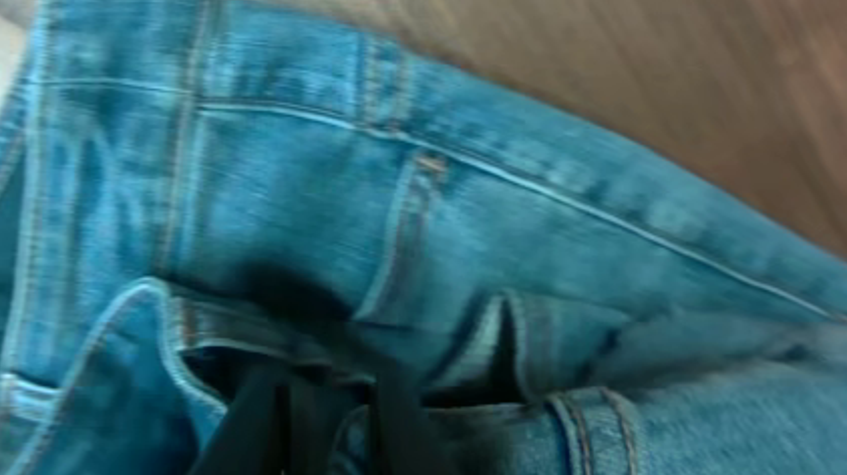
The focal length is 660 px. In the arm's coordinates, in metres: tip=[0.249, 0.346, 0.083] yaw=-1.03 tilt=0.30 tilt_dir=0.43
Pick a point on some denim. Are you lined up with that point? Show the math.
Denim: pixel (258, 190)
Going straight down, the gripper lands at: (317, 240)
Error right in the image: about -0.017 m
Error up in the image: about 0.015 m
Image right, in the arm's axes = (cos(yaw), sin(yaw)) = (cos(-1.03), sin(-1.03)) = (0.515, -0.857)
Image up, in the arm's axes = (-sin(yaw), cos(yaw)) = (0.857, 0.515)
Move = error right * image right + error up * image up = -0.017 * (0.515, -0.857) + 0.015 * (0.857, 0.515) = (0.004, 0.022) m
Target = tip + move = (0.249, 0.346) + (0.004, 0.022) = (0.253, 0.368) m
Length of the move = sqrt(0.004^2 + 0.022^2) = 0.022 m
Lined up (within 0.02 m)? 0.022 >= 0.02, so no
